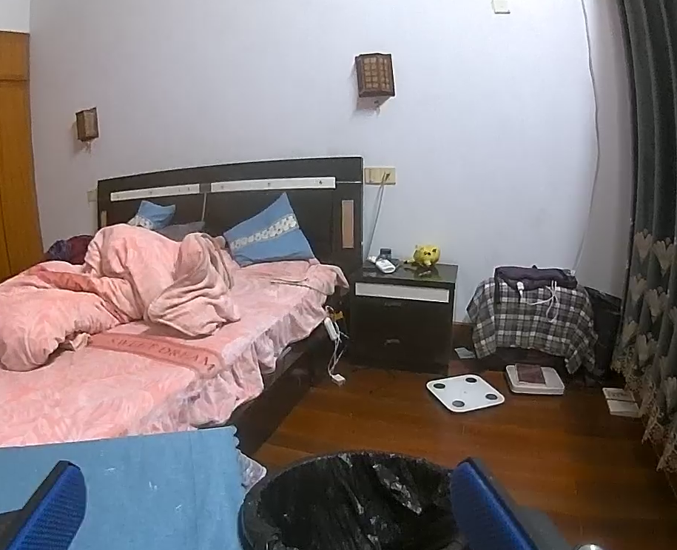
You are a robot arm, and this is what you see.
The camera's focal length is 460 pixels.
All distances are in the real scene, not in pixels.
1. If I drew a straight line from the point at (381, 337) to the point at (235, 323), how long would it be?
0.86 meters
2. Give an estimate of the distance between the point at (142, 391) and the point at (95, 505).
0.53 meters
3. If you stretched a string from the point at (81, 36) straight to the point at (2, 463), how long would it be?
3.50 meters
4. Depth estimate for the point at (2, 463), please.
0.64 meters
5. How far back from the lens is the point at (95, 505)?
0.57 meters
6. How far does the point at (142, 391) lie from the point of view of this shot?
1.08 meters
7. Say how much deeper the point at (81, 36) sits than the point at (381, 337).
0.65 meters
